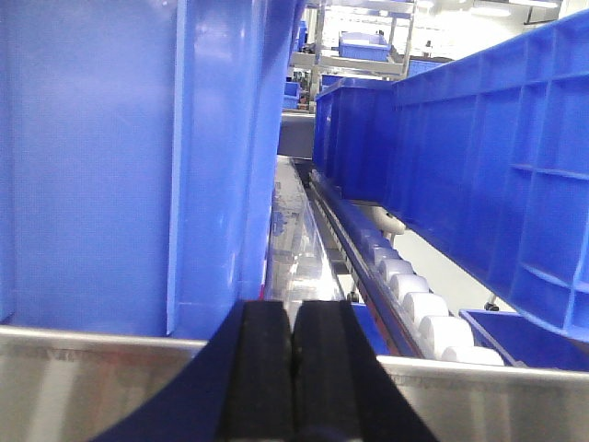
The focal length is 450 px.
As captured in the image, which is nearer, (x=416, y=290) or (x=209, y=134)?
(x=209, y=134)

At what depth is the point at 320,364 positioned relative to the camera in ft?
0.275

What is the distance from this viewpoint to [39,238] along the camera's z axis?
0.200 meters

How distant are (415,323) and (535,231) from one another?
10.0 cm

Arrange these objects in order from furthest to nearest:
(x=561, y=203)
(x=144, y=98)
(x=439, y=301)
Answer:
(x=439, y=301)
(x=561, y=203)
(x=144, y=98)

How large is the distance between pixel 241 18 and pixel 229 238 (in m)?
0.094

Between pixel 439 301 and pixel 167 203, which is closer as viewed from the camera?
pixel 167 203

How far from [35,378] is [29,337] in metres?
0.020

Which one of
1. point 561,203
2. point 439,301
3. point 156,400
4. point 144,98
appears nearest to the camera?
point 156,400

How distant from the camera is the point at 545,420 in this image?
206mm

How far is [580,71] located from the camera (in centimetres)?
24.1

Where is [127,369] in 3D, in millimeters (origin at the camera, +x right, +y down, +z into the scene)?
(-67, 73, 198)

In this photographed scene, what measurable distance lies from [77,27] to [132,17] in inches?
0.87

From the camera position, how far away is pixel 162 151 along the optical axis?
0.622 ft

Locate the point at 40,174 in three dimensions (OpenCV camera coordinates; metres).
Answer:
(-0.101, -0.011, 0.191)

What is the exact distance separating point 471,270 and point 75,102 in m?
0.287

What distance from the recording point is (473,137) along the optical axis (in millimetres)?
352

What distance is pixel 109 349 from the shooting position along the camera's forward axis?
0.193 metres

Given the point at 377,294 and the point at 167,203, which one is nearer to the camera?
the point at 167,203

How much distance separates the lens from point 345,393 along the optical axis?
0.076m

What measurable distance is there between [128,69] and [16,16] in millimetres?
47

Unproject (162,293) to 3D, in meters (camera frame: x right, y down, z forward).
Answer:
(-0.055, 0.043, 0.210)

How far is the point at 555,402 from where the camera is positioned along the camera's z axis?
0.209m
